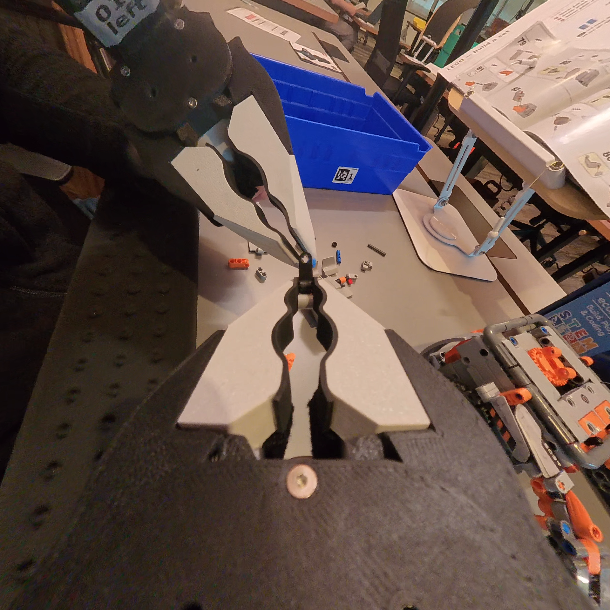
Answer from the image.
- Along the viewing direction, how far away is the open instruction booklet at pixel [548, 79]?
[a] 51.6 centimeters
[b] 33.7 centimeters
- [b]
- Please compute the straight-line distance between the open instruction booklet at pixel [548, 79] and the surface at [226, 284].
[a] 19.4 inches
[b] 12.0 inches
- [a]
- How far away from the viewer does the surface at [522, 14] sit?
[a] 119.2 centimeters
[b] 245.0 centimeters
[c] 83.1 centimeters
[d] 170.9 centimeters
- [d]
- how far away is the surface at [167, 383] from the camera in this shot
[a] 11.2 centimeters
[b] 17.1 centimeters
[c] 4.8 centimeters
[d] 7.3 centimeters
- [d]
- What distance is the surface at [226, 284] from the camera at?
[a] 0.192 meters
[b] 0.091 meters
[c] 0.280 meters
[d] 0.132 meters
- [c]
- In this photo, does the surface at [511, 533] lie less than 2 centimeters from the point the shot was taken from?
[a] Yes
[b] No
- [b]
